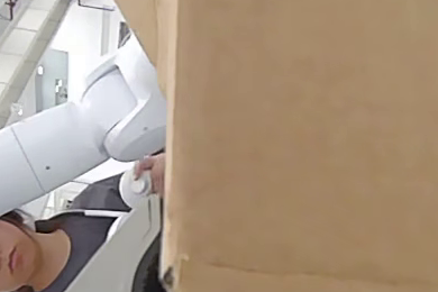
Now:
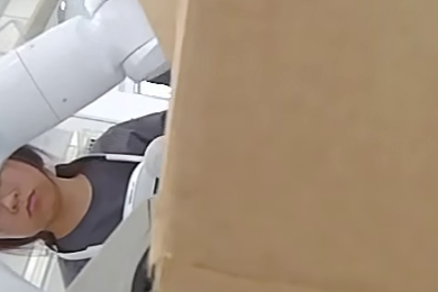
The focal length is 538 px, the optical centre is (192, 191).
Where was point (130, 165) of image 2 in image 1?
[108, 220]
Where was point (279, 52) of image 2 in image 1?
moved
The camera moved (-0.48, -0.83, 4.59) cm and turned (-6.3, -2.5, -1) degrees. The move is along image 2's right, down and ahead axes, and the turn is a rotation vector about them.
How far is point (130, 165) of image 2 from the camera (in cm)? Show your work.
Same point in image 1: (108, 220)
Lens distortion: small
Corrected for the turn = (108, 220) rotated by (6.3, 2.5, 1) degrees = (132, 160)
Shift in y = 160 - 165 = -5 px, too small to triangulate
Depth ≈ 97.0 cm
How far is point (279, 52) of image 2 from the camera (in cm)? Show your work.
Same point in image 1: it moved, so can't triangulate
Depth ≈ 8.3 cm
